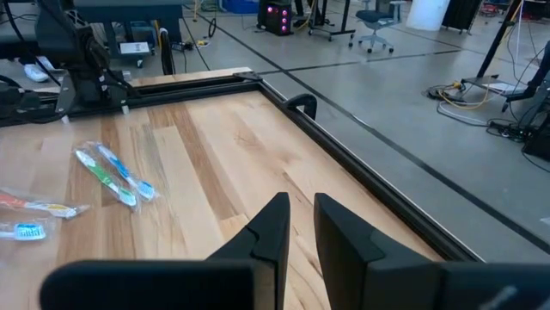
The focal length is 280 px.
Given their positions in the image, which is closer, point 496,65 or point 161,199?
point 161,199

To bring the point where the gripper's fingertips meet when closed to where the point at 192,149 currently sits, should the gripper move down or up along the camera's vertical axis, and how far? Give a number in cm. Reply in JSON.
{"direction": "up", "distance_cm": 3.0}

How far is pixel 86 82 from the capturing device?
0.531 meters

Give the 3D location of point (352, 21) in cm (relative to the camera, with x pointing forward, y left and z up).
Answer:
(508.9, -142.5, 246.8)

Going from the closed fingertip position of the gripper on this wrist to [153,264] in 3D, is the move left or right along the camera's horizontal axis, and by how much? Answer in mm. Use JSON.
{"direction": "left", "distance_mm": 26}

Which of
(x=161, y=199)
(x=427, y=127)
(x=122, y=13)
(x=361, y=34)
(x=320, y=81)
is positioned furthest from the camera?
(x=361, y=34)

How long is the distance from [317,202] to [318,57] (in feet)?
13.176

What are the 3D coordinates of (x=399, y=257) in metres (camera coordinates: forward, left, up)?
(0.059, -0.026, -0.022)

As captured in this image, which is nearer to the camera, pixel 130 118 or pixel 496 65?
pixel 130 118

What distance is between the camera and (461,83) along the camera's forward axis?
119.89 inches

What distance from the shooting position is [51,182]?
0.398m

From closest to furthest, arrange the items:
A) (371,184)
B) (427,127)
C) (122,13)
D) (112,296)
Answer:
(112,296)
(371,184)
(122,13)
(427,127)

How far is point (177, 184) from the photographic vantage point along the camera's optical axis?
0.409 meters

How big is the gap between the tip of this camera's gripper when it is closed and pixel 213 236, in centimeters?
25.8

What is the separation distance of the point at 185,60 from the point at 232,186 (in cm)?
334.3

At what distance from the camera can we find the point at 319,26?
16.251ft

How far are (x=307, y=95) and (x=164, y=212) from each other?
383 millimetres

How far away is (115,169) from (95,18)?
675 millimetres

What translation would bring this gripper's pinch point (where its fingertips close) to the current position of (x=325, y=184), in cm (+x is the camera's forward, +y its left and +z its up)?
(32.1, -6.7, -2.6)

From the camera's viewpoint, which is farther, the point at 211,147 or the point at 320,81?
the point at 320,81

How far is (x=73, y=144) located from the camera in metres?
0.475

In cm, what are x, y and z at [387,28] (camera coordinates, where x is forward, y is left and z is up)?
(523.0, -211.5, 239.3)

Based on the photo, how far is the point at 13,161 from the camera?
1.410ft

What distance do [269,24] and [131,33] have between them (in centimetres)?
220.9

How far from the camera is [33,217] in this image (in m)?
0.345

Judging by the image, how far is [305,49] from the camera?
4.101 metres

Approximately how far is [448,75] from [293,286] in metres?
4.031
